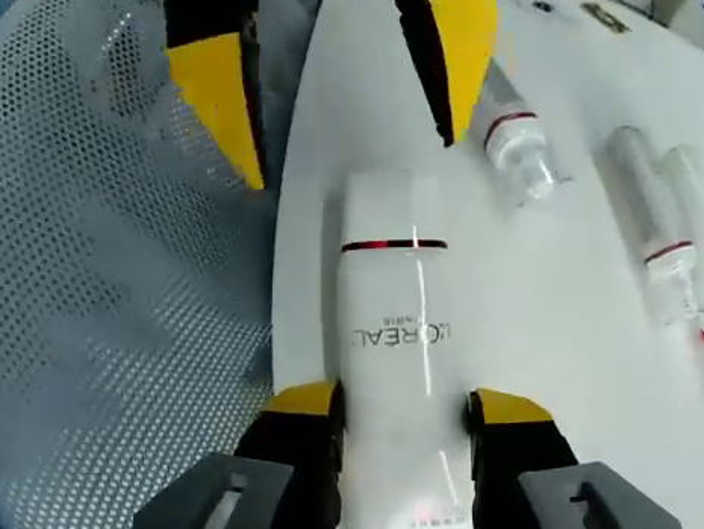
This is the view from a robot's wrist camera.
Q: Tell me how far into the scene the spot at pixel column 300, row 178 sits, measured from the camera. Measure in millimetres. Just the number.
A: 158
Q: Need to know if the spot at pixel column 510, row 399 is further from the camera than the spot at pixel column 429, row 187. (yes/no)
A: no
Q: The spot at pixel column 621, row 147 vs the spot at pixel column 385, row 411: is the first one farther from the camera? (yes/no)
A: yes
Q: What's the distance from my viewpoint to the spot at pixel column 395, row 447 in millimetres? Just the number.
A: 92
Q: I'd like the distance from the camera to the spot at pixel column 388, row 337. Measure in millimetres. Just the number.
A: 104
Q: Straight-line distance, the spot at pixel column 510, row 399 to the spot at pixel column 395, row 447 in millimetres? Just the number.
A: 41
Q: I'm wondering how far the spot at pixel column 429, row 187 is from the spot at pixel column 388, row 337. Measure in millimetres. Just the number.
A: 59
